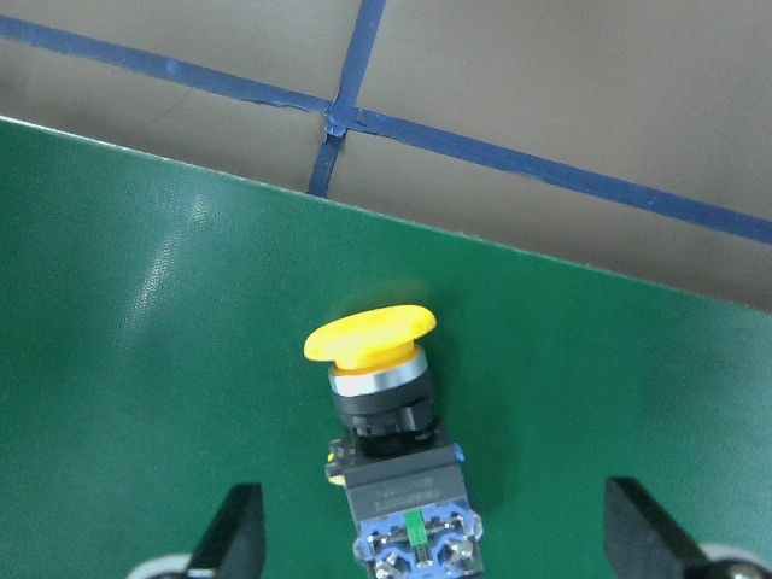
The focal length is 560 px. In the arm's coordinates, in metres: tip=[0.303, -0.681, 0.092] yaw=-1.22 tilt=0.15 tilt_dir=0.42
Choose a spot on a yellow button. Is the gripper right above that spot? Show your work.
Yellow button: at (370, 340)
Where the gripper would land: (429, 489)
Gap right in the image ≈ -0.016 m
Gap up in the image ≈ 0.043 m
Image right, in the arm's axes = (cos(yaw), sin(yaw)) = (cos(-1.22), sin(-1.22)) = (0.344, -0.939)
Image up, in the arm's axes = (-sin(yaw), cos(yaw)) = (0.939, 0.344)
Move = gap right × image right + gap up × image up = -0.016 × (0.344, -0.939) + 0.043 × (0.939, 0.344) = (0.035, 0.030) m
Goal = tip + move = (0.303, -0.681) + (0.035, 0.030) = (0.338, -0.651) m
Distance to move = √(0.035² + 0.030²) = 0.046 m
Lined up (within 0.02 m)? 0.046 ≥ 0.02, so no
